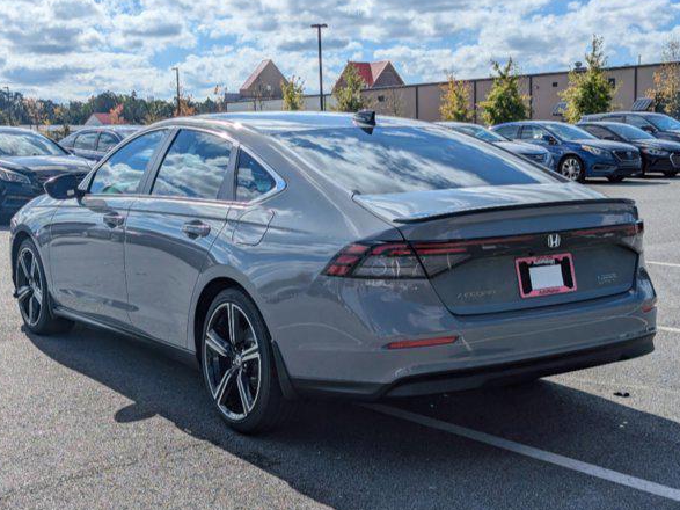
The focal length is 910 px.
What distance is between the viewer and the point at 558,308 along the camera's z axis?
4.04 m

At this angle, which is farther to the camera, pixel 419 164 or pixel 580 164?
pixel 580 164

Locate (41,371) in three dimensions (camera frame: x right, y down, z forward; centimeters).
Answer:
(-189, 74, 575)

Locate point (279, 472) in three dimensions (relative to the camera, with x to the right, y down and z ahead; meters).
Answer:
(-0.27, 0.96, 4.04)

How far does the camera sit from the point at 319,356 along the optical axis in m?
3.96

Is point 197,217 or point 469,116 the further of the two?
point 469,116

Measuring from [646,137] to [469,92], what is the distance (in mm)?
40760

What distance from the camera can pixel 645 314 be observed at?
14.3 ft

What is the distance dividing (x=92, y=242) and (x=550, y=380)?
9.67ft

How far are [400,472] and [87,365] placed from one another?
270 centimetres

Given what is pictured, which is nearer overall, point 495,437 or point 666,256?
point 495,437

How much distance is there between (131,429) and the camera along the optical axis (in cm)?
462

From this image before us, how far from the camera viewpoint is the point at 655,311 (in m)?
4.47

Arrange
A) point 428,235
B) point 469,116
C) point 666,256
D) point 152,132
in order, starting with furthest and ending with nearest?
point 469,116
point 666,256
point 152,132
point 428,235

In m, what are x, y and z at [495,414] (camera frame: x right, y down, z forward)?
(0.82, 0.84, 4.81)

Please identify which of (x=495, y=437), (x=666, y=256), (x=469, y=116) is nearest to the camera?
(x=495, y=437)

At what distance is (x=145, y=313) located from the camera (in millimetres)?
5210

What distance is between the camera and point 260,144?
15.3 ft

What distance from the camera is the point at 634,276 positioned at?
4.40 metres

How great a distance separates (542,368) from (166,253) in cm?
210

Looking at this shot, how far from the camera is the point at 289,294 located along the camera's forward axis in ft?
13.2

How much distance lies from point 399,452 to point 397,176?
1.31 m

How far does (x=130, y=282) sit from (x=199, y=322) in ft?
2.41
